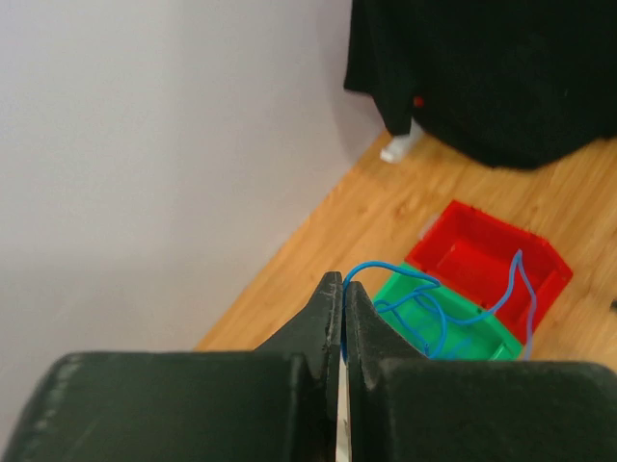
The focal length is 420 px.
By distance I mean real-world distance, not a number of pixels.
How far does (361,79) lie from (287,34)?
0.395ft

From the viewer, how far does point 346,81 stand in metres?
0.624

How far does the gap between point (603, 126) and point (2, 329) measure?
0.849 m

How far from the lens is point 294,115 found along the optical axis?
66.3 cm

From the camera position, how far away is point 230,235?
68.1 cm

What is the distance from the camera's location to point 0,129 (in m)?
0.432

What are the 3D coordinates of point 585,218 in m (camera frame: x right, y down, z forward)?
(0.401, -0.019, 0.564)

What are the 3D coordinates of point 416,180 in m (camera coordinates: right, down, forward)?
(0.193, -0.089, 0.723)

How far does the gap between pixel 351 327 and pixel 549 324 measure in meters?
0.525

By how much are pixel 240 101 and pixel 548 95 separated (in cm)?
43.6

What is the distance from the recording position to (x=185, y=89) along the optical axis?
535 mm

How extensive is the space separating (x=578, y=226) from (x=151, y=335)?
2.161ft

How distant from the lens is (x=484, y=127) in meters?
0.612

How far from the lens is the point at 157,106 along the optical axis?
52.1cm

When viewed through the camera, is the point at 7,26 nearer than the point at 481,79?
Yes

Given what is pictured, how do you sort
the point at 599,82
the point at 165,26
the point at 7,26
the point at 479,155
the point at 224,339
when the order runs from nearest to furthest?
1. the point at 7,26
2. the point at 165,26
3. the point at 599,82
4. the point at 479,155
5. the point at 224,339

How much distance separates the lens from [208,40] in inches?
20.72

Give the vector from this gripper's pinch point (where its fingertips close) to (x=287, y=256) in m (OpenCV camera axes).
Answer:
(-0.048, 0.026, 0.602)

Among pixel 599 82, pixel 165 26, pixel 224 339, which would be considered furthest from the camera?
pixel 224 339

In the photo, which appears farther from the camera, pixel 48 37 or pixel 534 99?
pixel 534 99

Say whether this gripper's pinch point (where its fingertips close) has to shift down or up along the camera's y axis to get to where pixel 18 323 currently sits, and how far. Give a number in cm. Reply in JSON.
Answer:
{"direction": "down", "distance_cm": 9.1}

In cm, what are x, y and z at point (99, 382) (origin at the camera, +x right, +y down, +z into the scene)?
(-1.7, 1.2, 3.5)

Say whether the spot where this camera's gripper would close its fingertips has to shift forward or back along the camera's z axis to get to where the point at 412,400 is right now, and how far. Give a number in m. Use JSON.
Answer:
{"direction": "back", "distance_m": 0.117}

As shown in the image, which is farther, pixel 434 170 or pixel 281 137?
pixel 434 170

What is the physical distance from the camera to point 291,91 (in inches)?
25.21

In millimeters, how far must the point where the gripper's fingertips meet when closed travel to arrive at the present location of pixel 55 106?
435

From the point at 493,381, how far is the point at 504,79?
626 mm
